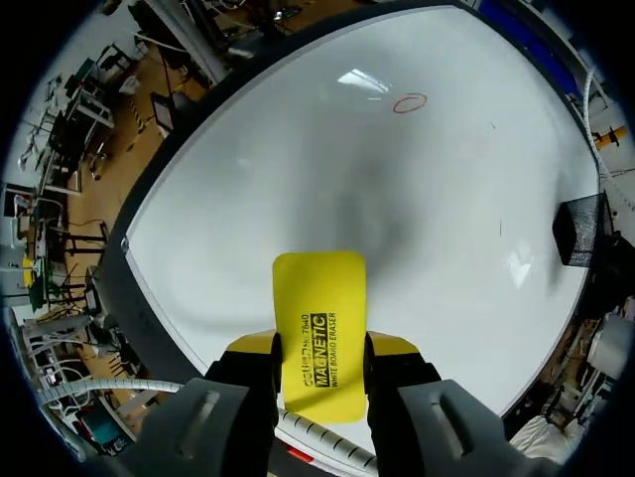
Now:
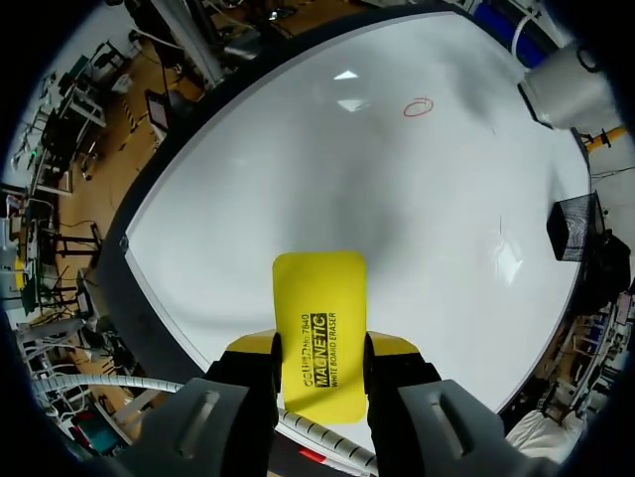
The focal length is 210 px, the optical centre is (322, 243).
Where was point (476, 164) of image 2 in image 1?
[481, 161]
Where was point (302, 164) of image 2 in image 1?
[296, 163]
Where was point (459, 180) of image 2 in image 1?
[463, 178]
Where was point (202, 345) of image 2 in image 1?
[200, 349]
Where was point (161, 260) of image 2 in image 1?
[159, 260]
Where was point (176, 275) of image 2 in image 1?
[173, 275]
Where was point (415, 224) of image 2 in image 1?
[414, 225]
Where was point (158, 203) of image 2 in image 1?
[157, 204]
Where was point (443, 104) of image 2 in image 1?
[445, 99]
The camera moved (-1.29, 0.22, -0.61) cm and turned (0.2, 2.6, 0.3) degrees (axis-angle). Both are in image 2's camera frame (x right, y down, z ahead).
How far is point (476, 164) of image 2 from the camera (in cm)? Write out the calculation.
Same point in image 1: (481, 161)
Lens distortion: too large to triangulate
Depth by eye: about 17.4 cm
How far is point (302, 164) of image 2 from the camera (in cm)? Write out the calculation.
Same point in image 1: (296, 163)
Lens distortion: small
With the camera's turn undone = (296, 163) rotated by (-0.2, -2.6, -0.3) degrees = (286, 163)
Disparity in x = 286 - 302 = -16 px
Pixels from centre = 286 - 322 = -36 px
Depth = (focal length * move right - pixels from centre * move ahead) / disparity = (210 * (-1.29) - (-36) * (-0.61)) / (-16) = (-270.9 - 21.96) / (-16) = -292.86 / (-16) = 18.3 cm
